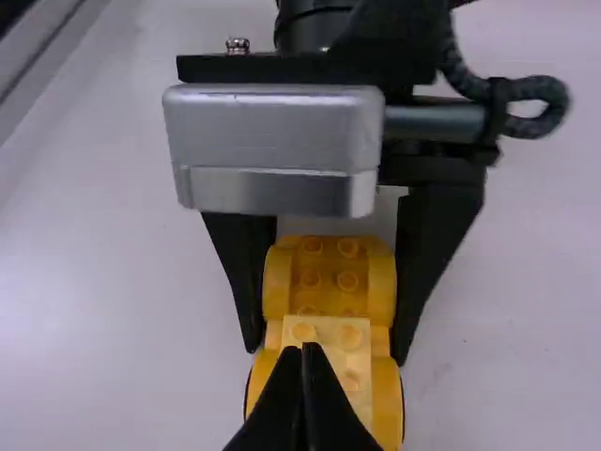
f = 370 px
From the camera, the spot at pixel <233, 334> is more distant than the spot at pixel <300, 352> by 3.6 inches.
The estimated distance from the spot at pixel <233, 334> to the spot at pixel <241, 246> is 2.3 inches.
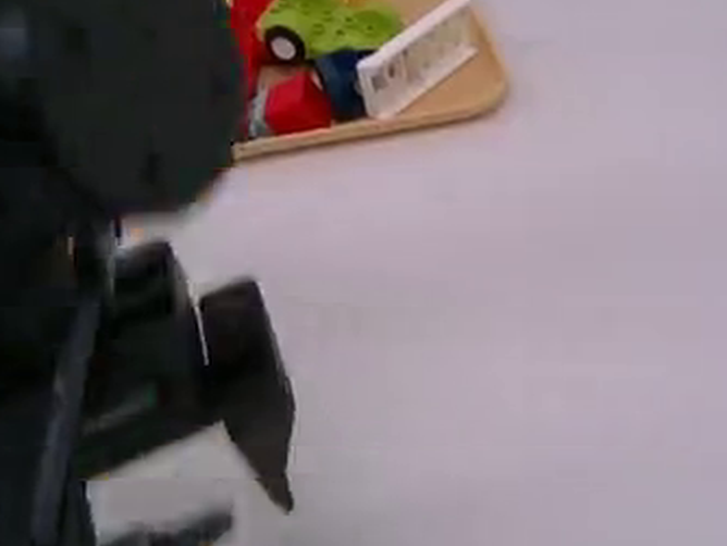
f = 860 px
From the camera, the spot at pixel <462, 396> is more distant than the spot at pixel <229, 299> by 5.6 inches.
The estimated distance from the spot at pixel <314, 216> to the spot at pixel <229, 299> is 9.4 inches.
